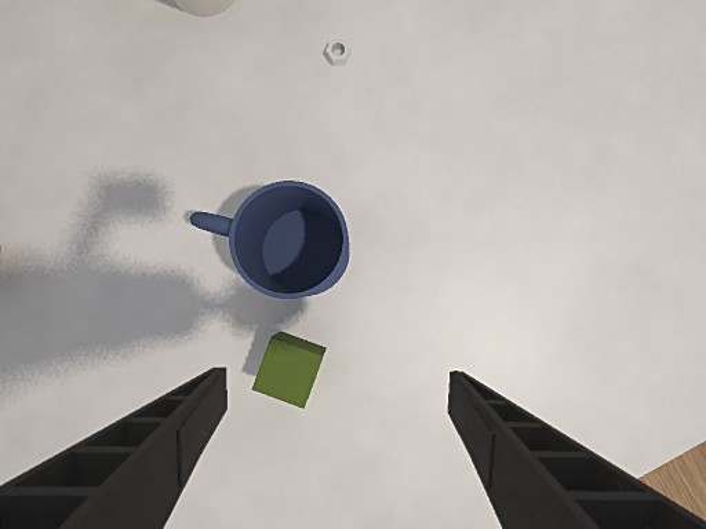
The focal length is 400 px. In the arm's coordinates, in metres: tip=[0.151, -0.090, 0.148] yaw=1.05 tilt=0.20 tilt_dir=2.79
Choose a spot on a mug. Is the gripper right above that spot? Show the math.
Mug: pixel (284, 239)
Spot straight below the gripper: (347, 332)
Offset right in the image ≈ -0.049 m
Offset up in the image ≈ 0.070 m
Image right, in the arm's axes = (cos(yaw), sin(yaw)) = (cos(1.05), sin(1.05)) = (0.498, 0.867)
Image up, in the arm's axes = (-sin(yaw), cos(yaw)) = (-0.867, 0.498)
Move = offset right * image right + offset up * image up = -0.049 * (0.498, 0.867) + 0.070 * (-0.867, 0.498) = (-0.085, -0.008) m
Target = tip + move = (0.151, -0.090) + (-0.085, -0.008) = (0.066, -0.098) m
Length of the move = sqrt((-0.085)^2 + (-0.008)^2) = 0.085 m
Lined up (within 0.02 m)? 0.085 >= 0.02, so no
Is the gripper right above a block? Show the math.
Block: pixel (288, 368)
Spot straight below the gripper: (347, 332)
Offset right in the image ≈ -0.038 m
Offset up in the image ≈ -0.021 m
Image right, in the arm's axes = (cos(yaw), sin(yaw)) = (cos(1.05), sin(1.05)) = (0.498, 0.867)
Image up, in the arm's axes = (-sin(yaw), cos(yaw)) = (-0.867, 0.498)
Move = offset right * image right + offset up * image up = -0.038 * (0.498, 0.867) + (-0.021) * (-0.867, 0.498) = (-0.001, -0.043) m
Target = tip + move = (0.151, -0.090) + (-0.001, -0.043) = (0.150, -0.133) m
Length of the move = sqrt((-0.001)^2 + (-0.043)^2) = 0.043 m
Lined up (within 0.02 m)? 0.043 >= 0.02, so no
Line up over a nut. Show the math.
Nut: pixel (338, 46)
Spot straight below the gripper: (347, 332)
Offset right in the image ≈ -0.013 m
Offset up in the image ≈ 0.222 m
Image right, in the arm's axes = (cos(yaw), sin(yaw)) = (cos(1.05), sin(1.05)) = (0.498, 0.867)
Image up, in the arm's axes = (-sin(yaw), cos(yaw)) = (-0.867, 0.498)
Move = offset right * image right + offset up * image up = -0.013 * (0.498, 0.867) + 0.222 * (-0.867, 0.498) = (-0.199, 0.099) m
Target = tip + move = (0.151, -0.090) + (-0.199, 0.099) = (-0.048, 0.009) m
Length of the move = sqrt((-0.199)^2 + 0.099^2) = 0.222 m
Already lined up (within 0.02 m)? 0.222 >= 0.02, so no
